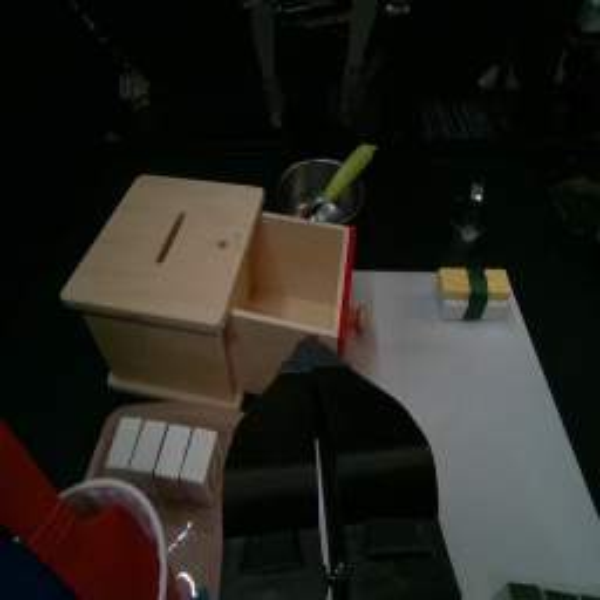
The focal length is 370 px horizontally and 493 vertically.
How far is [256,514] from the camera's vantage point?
70 mm
